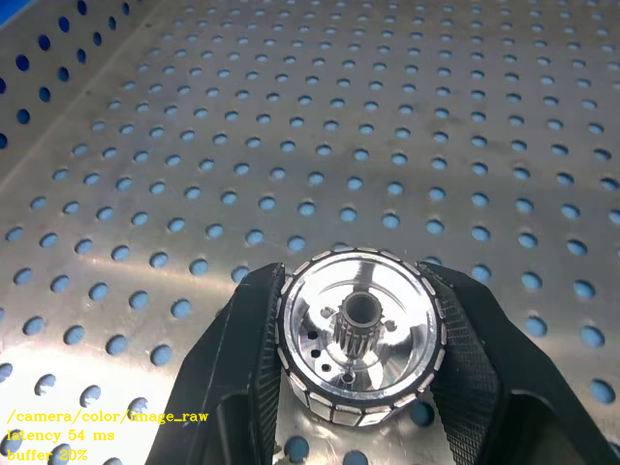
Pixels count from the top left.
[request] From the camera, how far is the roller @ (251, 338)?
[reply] 0.070 meters
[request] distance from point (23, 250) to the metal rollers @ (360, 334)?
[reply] 0.140 meters
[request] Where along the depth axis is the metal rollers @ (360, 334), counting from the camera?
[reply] 0.082 meters
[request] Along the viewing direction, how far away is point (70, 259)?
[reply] 0.146 meters
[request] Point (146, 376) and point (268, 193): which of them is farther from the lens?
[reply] Point (268, 193)
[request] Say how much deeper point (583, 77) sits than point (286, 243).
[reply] 0.042 meters
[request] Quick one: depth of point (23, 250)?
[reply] 0.149 meters
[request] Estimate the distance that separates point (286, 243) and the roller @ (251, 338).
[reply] 0.076 meters
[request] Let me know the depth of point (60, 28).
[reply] 0.185 meters
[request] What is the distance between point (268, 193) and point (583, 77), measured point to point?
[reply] 0.165 meters
